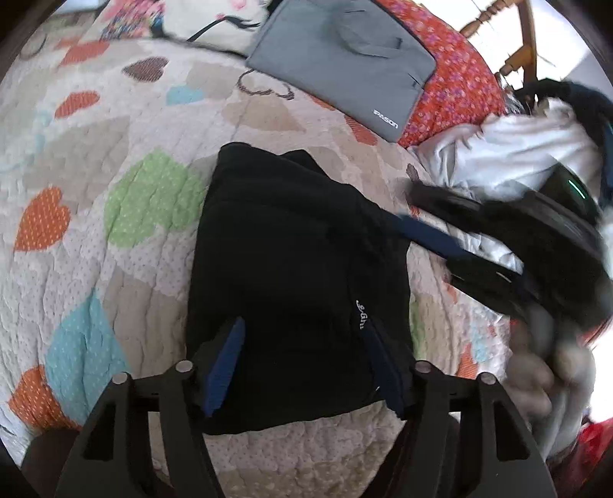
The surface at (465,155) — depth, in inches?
18.9 inches

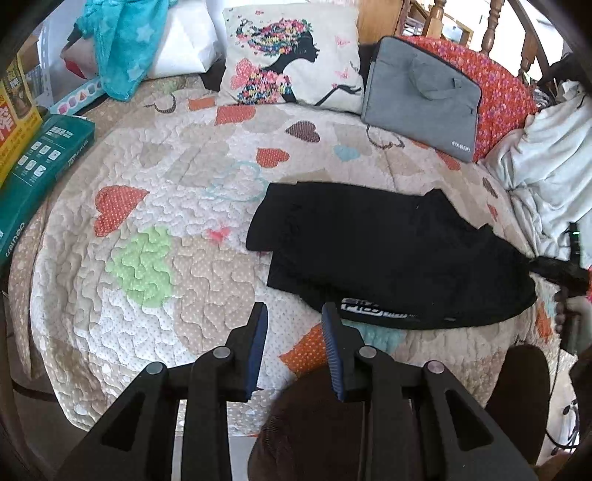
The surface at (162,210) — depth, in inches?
10.2 inches

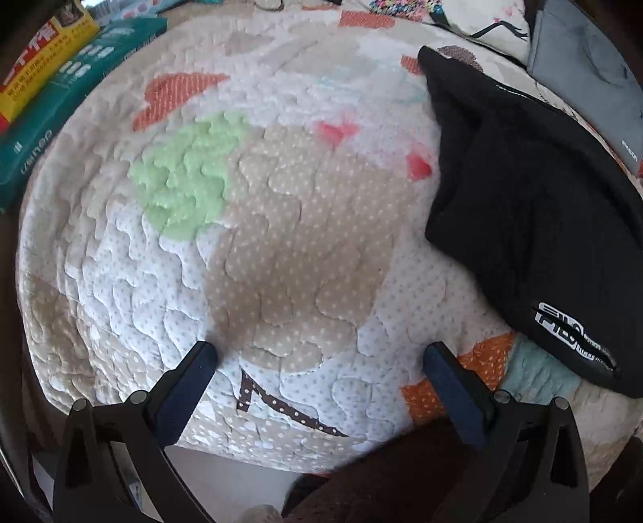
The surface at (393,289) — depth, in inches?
4.2 inches

